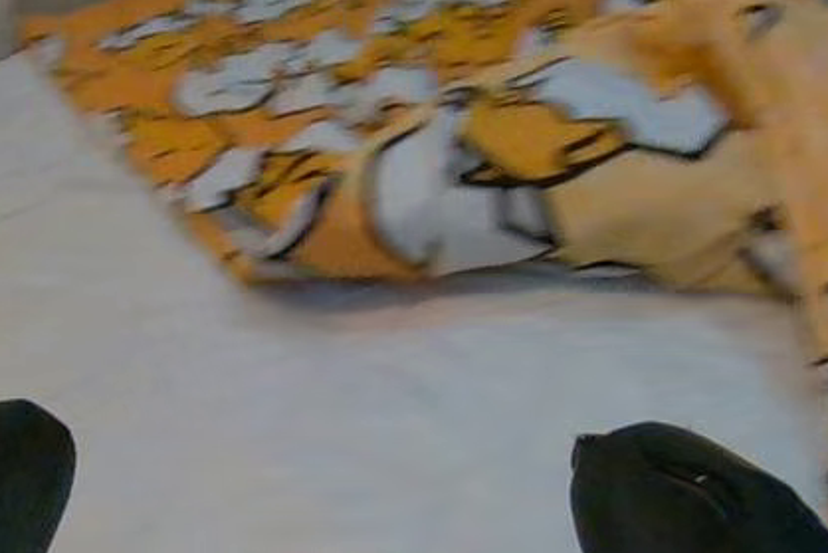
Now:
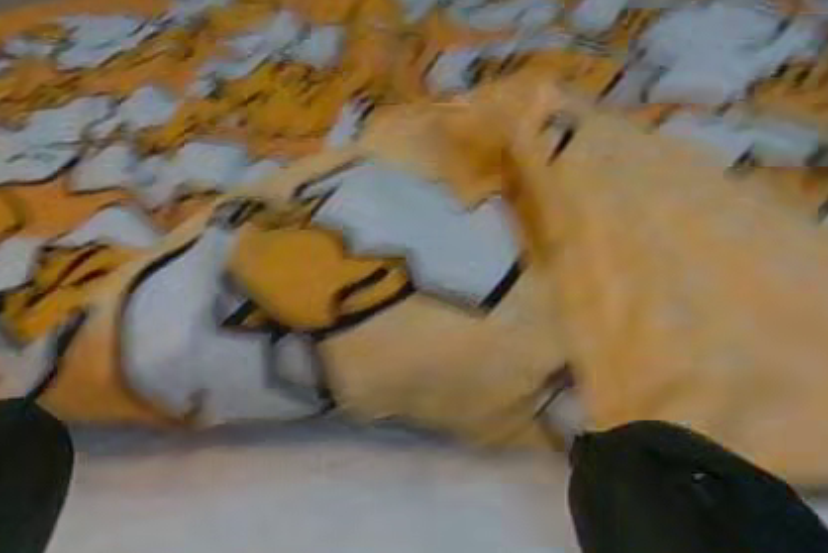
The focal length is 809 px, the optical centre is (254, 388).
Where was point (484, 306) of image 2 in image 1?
[695, 157]
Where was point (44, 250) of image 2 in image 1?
[264, 156]
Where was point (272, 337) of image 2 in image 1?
[502, 190]
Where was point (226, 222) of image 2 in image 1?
[452, 106]
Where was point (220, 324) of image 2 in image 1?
[458, 180]
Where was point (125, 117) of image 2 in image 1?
[313, 56]
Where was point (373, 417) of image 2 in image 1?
[587, 260]
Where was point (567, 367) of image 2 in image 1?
[769, 211]
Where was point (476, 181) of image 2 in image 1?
[669, 78]
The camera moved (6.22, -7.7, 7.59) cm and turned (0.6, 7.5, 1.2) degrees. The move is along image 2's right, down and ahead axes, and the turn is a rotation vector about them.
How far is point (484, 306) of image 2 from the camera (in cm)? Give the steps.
Match in image 1: (695, 157)
Lens distortion: small
With the camera's turn undone = (695, 157) rotated by (-0.6, -7.5, -1.2) degrees = (561, 172)
Shift in y = 172 - 306 = -134 px
Pixels from centre = 172 - 388 = -216 px
Depth = (focal length · move down - pixels from centre · move ahead) / shift = (809 · (-7.7) - (-216) · 7.59) / (-134) = (-6229.3 - (-1639.44)) / (-134) = -4589.86 / (-134) = 34.3 cm
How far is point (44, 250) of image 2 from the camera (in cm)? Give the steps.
Match in image 1: (264, 156)
Lens distortion: small
With the camera's turn undone = (264, 156) rotated by (-0.6, -7.5, -1.2) degrees = (153, 164)
Shift in x = 153 - 44 = 109 px
Pixels from centre = 153 - 254 = -101 px
Depth = (focal length · move right - pixels from centre · move ahead) / shift = (809 · 6.22 - (-101) · 7.59) / 109 = (5031.98 - (-766.59)) / 109 = 5798.57 / 109 = 53.2 cm
